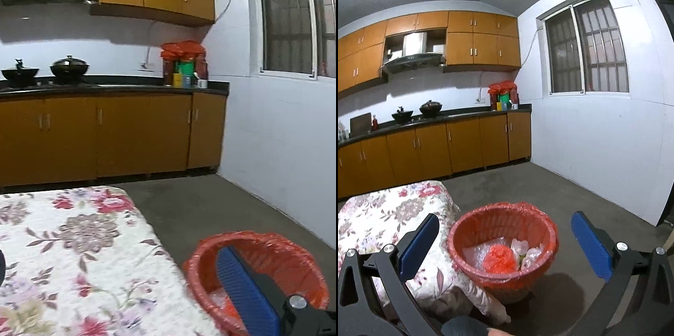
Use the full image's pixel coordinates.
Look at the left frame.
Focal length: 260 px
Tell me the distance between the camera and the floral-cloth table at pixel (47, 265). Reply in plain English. The floral-cloth table at pixel (47, 265) has a depth from the camera of 0.39 m.
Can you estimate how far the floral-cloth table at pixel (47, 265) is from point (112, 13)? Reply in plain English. Taking depth into account, point (112, 13) and the floral-cloth table at pixel (47, 265) are 2.33 m apart.
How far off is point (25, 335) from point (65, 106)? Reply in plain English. The distance from point (65, 106) to point (25, 335) is 1.68 m.
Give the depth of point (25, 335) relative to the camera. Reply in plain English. Looking through the camera, point (25, 335) is about 0.24 m away.
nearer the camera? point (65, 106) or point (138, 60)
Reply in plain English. Point (65, 106) and point (138, 60) differ in depth, and the closer of them is point (65, 106).
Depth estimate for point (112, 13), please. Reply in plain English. From the viewpoint of this photo, point (112, 13) is 2.04 m away.
